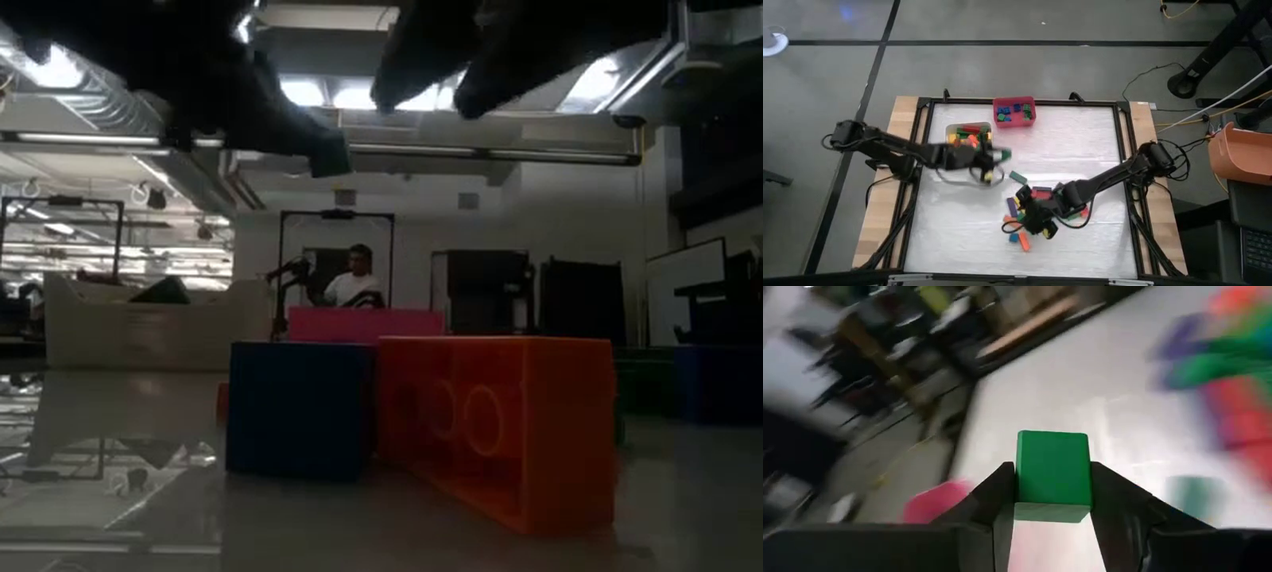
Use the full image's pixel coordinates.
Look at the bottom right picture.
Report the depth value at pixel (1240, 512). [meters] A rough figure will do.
Approx. 0.21 m.

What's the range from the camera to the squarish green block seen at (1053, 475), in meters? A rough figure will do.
Approx. 0.10 m.

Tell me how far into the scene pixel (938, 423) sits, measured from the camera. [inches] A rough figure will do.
Approx. 109 in.

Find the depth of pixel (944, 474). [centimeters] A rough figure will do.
Approx. 49 cm.

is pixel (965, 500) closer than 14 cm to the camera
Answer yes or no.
Yes.

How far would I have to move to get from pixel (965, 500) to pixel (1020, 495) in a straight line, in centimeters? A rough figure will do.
Approx. 3 cm.

